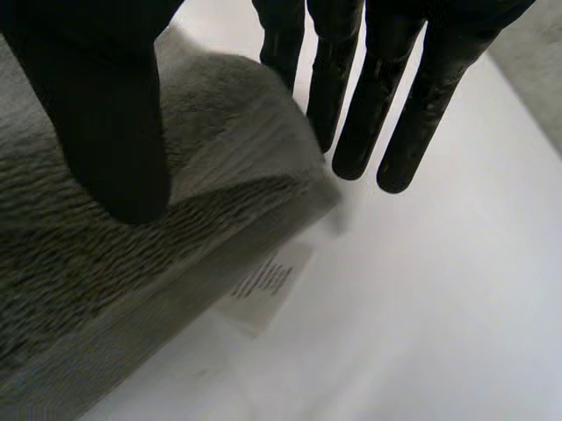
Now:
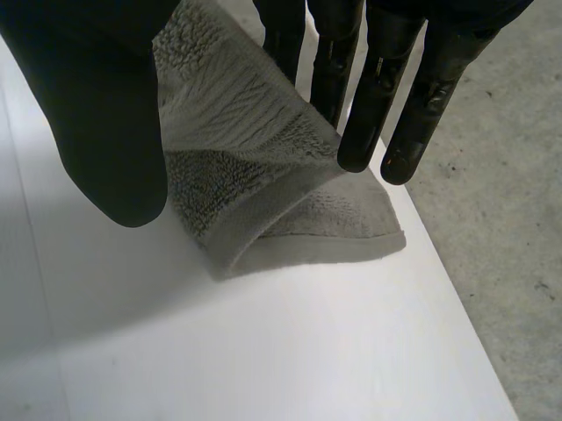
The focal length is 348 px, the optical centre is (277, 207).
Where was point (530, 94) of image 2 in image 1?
out of view
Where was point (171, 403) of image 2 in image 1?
[302, 348]
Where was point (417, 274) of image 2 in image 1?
[520, 170]
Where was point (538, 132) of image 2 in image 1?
out of view
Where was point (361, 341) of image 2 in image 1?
[467, 257]
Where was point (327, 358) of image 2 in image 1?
[435, 281]
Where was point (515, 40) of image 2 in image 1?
out of view
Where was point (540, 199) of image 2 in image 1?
out of view
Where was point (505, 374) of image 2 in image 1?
out of view
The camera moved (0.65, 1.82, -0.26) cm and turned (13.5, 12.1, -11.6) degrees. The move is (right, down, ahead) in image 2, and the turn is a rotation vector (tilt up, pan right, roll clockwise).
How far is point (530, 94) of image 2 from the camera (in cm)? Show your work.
Match in image 1: out of view, so can't triangulate
Estimated depth ≈ 47.7 cm
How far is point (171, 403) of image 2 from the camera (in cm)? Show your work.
Match in image 1: (302, 348)
Lens distortion: small
With the camera's turn undone = (302, 348) rotated by (-13.5, -12.1, 11.6) degrees = (184, 454)
Parallax in y = 454 − 403 = 51 px
Pixels from centre = 454 − 207 = 247 px
Depth = (focal length × move down − pixels from centre × move ahead) ÷ parallax = (348 × 1.82 − 247 × (-0.26)) ÷ 51 = (633.36 − (-64.22)) ÷ 51 = 697.58 ÷ 51 = 13.7 cm
